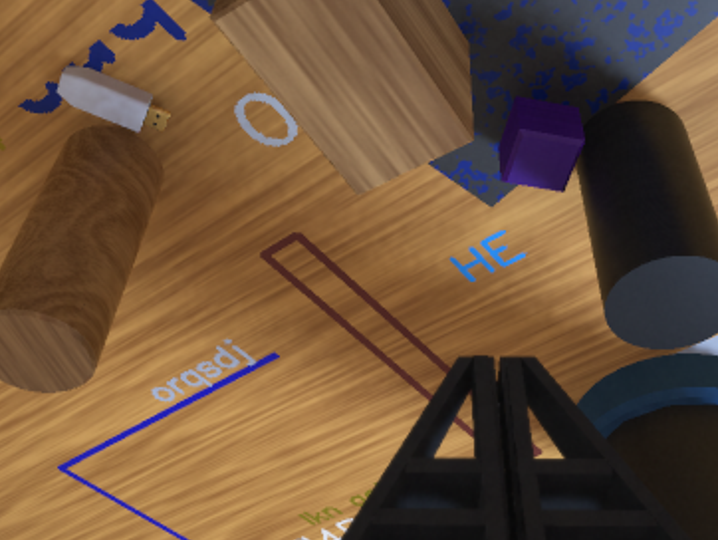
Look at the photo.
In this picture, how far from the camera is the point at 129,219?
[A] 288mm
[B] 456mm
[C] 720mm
[A]
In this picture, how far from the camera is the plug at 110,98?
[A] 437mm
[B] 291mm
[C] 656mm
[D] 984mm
[B]
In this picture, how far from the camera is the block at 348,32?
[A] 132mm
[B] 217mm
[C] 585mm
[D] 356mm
[B]
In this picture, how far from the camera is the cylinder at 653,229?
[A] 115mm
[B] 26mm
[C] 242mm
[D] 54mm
[C]
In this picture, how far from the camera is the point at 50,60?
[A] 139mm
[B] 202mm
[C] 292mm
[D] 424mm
[C]
